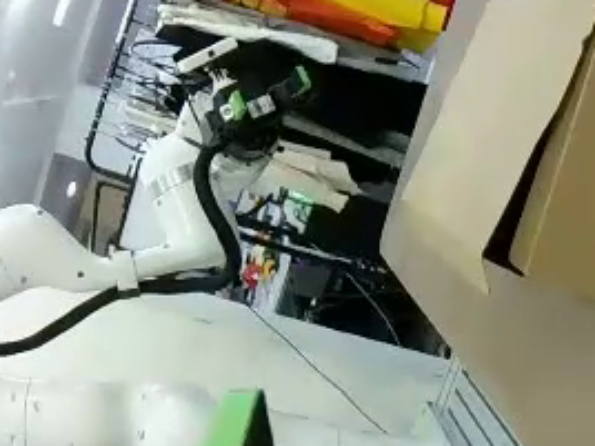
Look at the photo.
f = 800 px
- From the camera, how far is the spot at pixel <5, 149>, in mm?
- 5172 mm.
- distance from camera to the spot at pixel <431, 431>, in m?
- 1.088 m.
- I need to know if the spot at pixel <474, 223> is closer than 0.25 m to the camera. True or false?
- False.
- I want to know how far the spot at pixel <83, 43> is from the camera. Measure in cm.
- 625.3 cm.
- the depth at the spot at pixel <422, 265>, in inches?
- 35.8 in.
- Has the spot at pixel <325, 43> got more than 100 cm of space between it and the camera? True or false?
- True.
